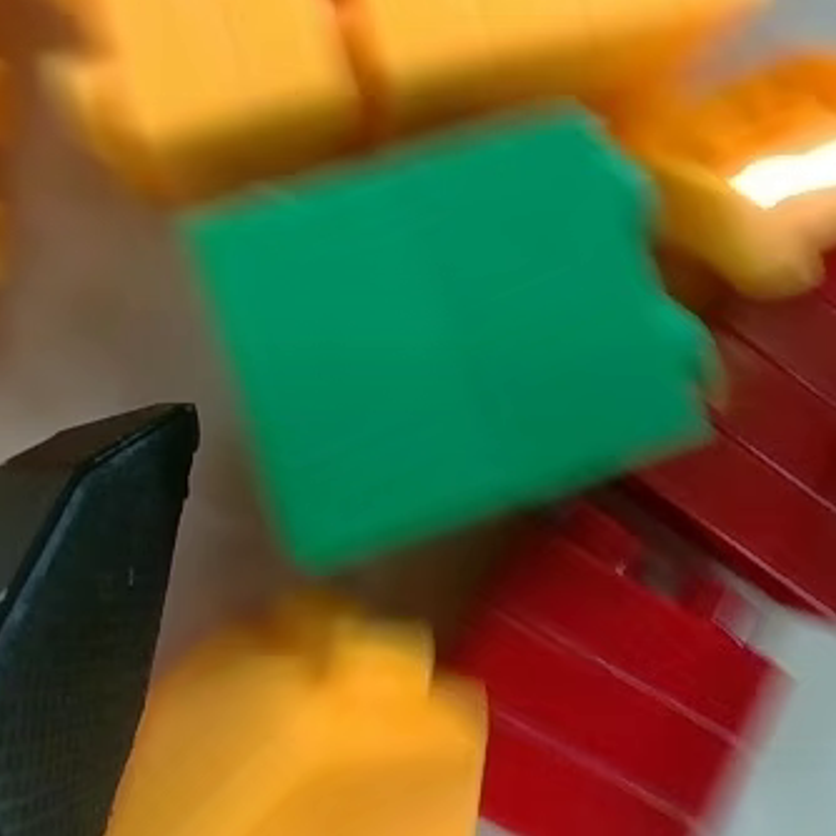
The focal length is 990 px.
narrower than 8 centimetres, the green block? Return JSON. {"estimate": true}
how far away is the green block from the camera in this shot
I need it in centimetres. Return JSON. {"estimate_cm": 8.5}
